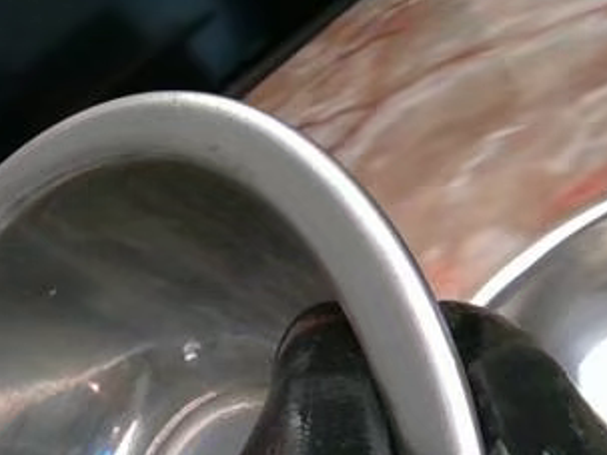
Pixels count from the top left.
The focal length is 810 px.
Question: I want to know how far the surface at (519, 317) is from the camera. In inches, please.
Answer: Roughly 10.1 in from the viewpoint.

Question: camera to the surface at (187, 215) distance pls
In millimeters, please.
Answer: About 122 mm from the camera.

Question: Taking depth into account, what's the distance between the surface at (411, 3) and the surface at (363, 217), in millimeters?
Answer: roughly 806 mm

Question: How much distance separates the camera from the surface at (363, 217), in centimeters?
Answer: Close to 7.9 cm.

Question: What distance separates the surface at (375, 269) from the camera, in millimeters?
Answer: Its depth is about 75 mm.

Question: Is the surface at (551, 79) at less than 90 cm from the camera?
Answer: Yes

